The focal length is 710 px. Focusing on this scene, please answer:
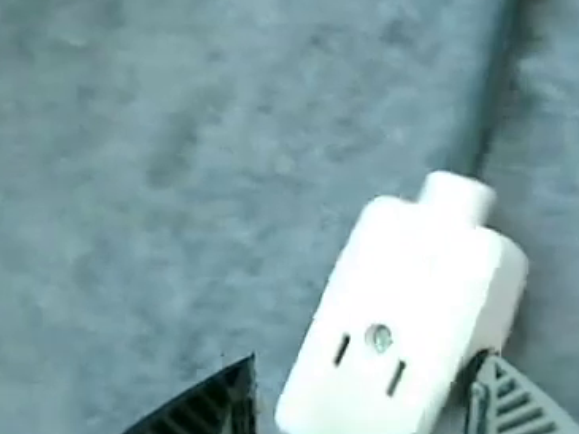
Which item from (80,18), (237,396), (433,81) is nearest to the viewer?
(237,396)

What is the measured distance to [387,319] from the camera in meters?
0.124

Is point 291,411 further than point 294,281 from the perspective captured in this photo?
No

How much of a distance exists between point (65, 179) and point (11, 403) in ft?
0.225

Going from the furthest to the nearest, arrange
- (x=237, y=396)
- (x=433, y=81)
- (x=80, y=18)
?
(x=80, y=18)
(x=433, y=81)
(x=237, y=396)

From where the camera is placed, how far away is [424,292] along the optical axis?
121 mm

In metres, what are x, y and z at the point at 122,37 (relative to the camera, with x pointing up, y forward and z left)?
(0.044, 0.178, 0.041)

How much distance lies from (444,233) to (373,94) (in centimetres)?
3.8

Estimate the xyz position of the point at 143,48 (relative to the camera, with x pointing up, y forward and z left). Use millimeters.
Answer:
(40, 175, 35)

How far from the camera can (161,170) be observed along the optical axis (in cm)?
17.4

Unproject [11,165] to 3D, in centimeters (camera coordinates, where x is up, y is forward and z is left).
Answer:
(1.4, 20.0, 7.7)

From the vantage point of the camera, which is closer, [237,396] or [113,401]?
[237,396]

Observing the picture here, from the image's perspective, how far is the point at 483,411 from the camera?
104 millimetres

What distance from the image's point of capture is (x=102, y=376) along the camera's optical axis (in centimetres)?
18.6

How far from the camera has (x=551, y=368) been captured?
13.0cm

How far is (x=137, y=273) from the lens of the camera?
17.9 cm

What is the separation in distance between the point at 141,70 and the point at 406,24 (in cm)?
6.8

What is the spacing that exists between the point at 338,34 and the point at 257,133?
2.8 cm

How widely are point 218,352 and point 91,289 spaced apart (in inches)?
1.66

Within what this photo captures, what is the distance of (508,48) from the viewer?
5.19 inches

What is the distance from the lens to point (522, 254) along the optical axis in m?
0.123
